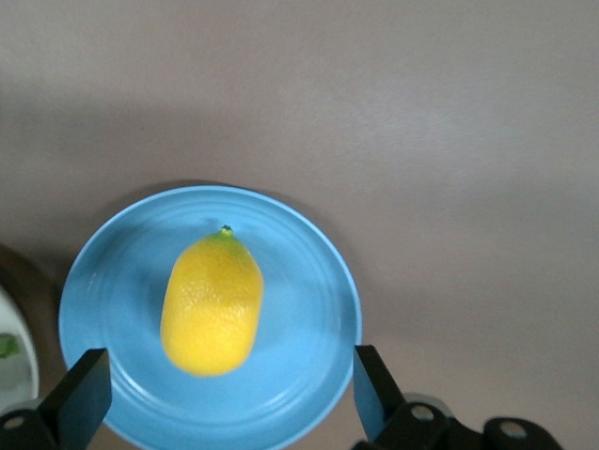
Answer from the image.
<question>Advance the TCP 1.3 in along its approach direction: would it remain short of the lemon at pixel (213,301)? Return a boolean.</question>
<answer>true</answer>
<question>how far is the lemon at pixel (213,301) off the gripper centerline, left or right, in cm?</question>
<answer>left by 1.4 cm</answer>
